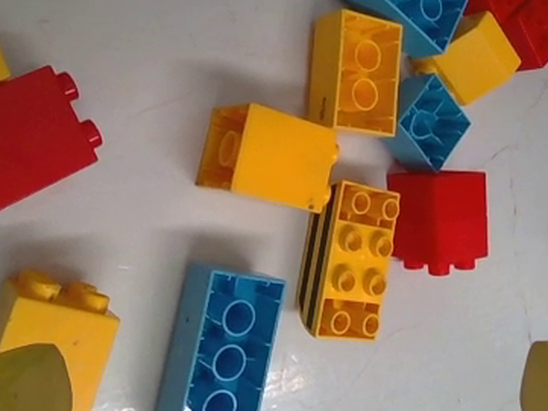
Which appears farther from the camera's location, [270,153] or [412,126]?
[412,126]

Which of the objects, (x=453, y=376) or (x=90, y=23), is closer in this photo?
(x=90, y=23)

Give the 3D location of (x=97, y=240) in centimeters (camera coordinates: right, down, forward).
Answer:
(-6.2, 1.2, 21.3)

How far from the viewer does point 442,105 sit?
26.9 centimetres

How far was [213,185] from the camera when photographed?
0.215m

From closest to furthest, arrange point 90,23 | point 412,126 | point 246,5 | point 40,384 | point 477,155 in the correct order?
point 40,384 → point 90,23 → point 246,5 → point 412,126 → point 477,155

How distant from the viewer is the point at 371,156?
27.1cm

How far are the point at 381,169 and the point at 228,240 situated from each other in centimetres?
8.3

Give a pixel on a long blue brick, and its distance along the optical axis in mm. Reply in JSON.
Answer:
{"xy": [223, 358], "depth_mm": 223}

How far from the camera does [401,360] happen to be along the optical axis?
289 mm

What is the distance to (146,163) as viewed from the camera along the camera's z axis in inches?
8.64

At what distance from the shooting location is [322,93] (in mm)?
239

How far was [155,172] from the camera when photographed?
22.1cm

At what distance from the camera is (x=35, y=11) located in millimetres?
196

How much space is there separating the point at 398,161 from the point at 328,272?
2.79 inches

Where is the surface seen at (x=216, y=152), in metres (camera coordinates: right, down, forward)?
(-0.022, -0.020, 0.225)

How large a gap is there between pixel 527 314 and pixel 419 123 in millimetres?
137

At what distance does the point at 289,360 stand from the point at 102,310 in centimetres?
9.6
